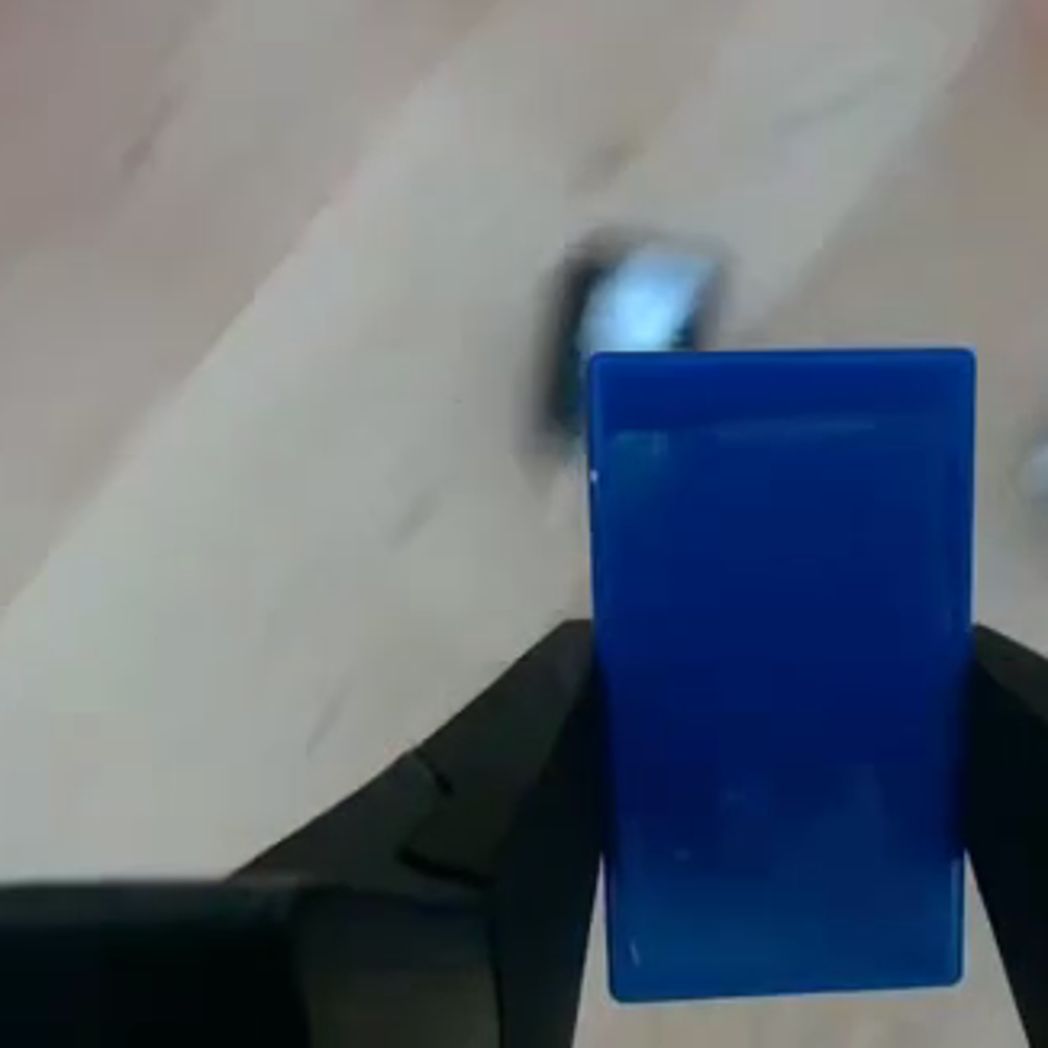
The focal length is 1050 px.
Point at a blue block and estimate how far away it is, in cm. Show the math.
Position in the image: (778, 462)
Edge pixels: (601, 675), (965, 675)
Size in pixels = 965 - 601 = 364 px
Real size ~ 3.2 cm
Depth = focal length * real size / size in pixels = 1050 * 3.2 / 364 = 9.2 cm
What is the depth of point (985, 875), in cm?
9.2
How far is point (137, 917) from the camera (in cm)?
3.6
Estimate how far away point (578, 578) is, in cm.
22.4
